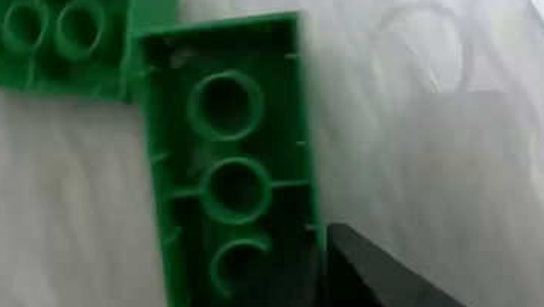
Query: If I drew a straight line from point (143, 212) to point (263, 154), how long would it be?
Options: 49 millimetres | 32 millimetres | 76 millimetres
Result: 49 millimetres
Query: Kindly provide the distance between point (178, 146) and point (445, 85).
Options: 112 millimetres | 61 millimetres
Result: 61 millimetres
Query: depth of point (309, 224)
Options: 51 millimetres | 100 millimetres
Result: 100 millimetres
Query: For this image, determine the depth of point (178, 146).
Options: 51 millimetres | 106 millimetres | 153 millimetres | 74 millimetres
Result: 106 millimetres
Query: Need depth of point (263, 154) from the camera.
Options: 104 millimetres | 168 millimetres
Result: 104 millimetres
Query: delta depth point (143, 212) vs point (445, 85)?
Options: 25 millimetres | 48 millimetres
Result: 25 millimetres
